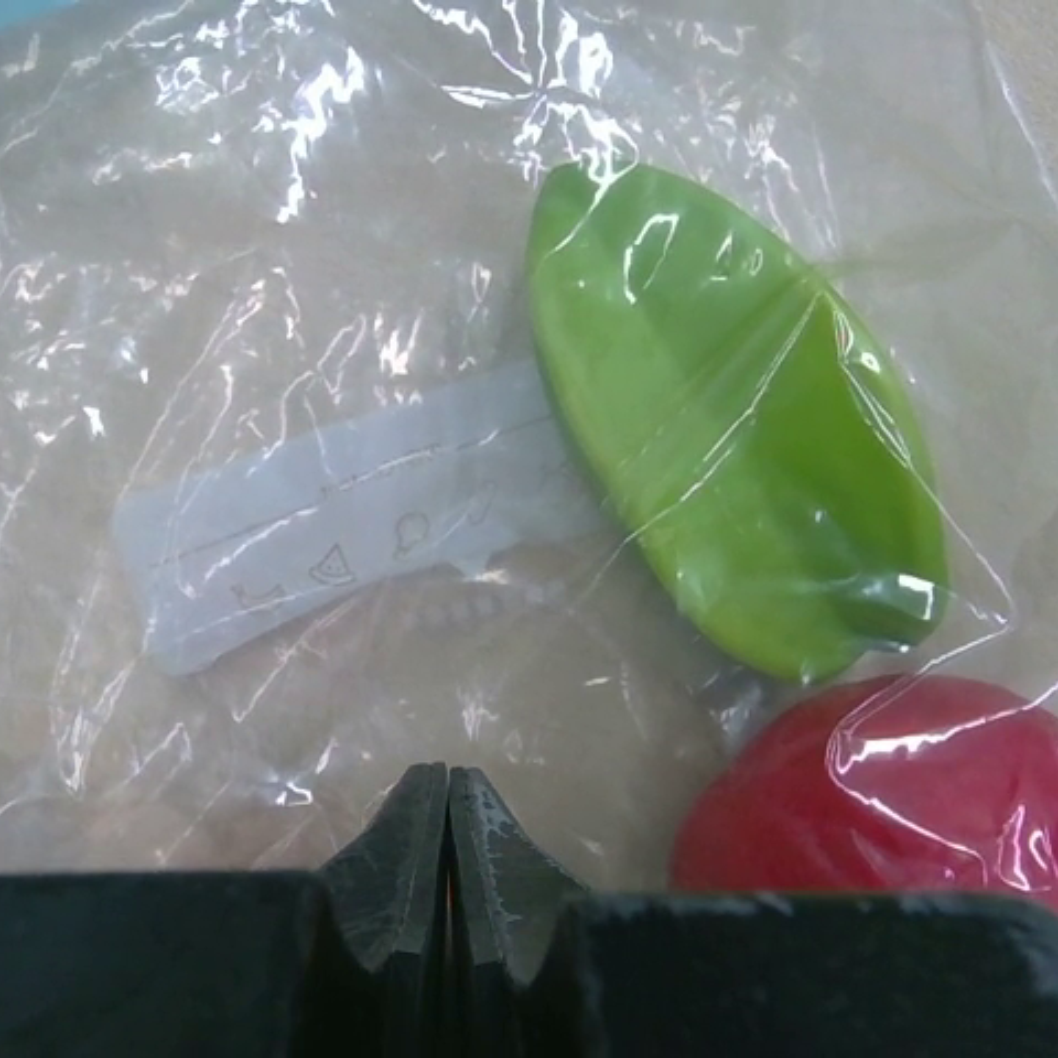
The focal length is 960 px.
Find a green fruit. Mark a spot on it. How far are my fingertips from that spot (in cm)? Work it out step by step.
Where the fingertips would meet: at (447, 777), depth ≈ 14.6 cm
Green fruit: at (728, 391), depth ≈ 14.1 cm
Ahead = object depth - fingertip depth = 14.1 - 14.6 = -0.5 cm
Right of the fingertips ≈ 4.1 cm
Down from the fingertips ≈ -5.8 cm
Straight-line distance = √(ahead² + right² + down²) = √((-0.5)² + 4.1² + (-5.8)²) = 7.1 cm
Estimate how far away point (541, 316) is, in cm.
15.3
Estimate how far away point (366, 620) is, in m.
0.189
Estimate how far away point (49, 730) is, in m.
0.187
